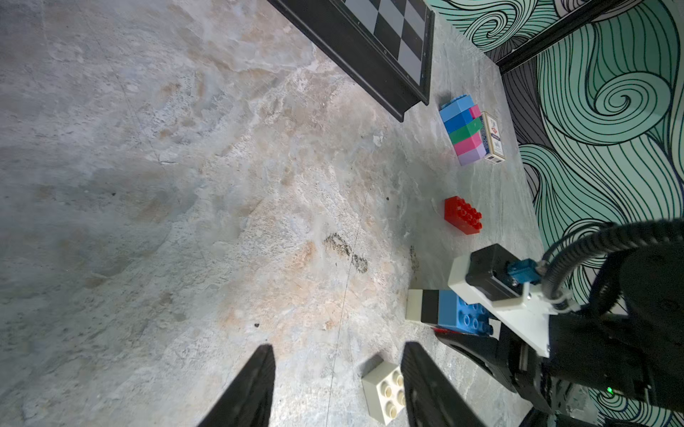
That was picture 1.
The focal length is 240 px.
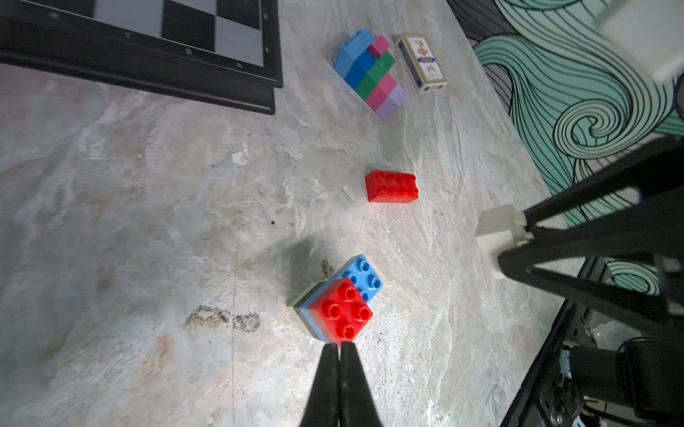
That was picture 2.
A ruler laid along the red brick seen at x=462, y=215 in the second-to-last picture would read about 7.0 cm.
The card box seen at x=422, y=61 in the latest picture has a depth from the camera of 39.2 cm.
